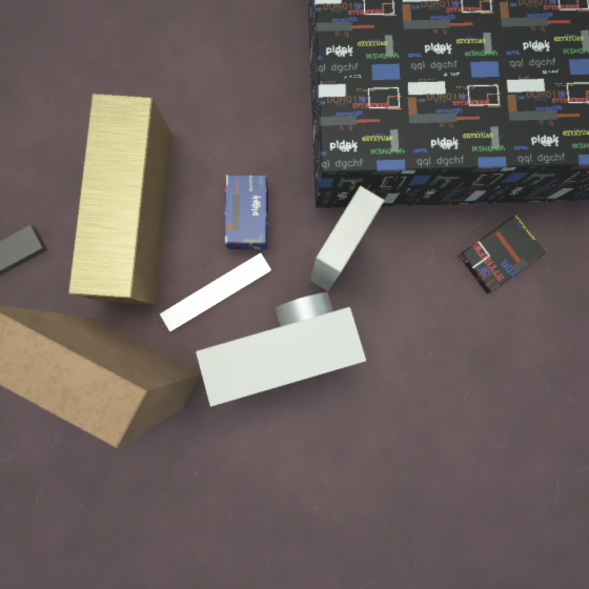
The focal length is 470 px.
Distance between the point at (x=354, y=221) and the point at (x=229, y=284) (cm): 12.5 centimetres
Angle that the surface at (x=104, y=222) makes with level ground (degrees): 0°
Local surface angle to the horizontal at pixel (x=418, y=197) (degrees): 90°
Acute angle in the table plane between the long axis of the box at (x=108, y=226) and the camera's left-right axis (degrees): 86°
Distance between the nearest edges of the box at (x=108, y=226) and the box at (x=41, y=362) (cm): 1.4 centimetres
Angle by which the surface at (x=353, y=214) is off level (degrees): 0°
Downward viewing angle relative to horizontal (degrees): 84°
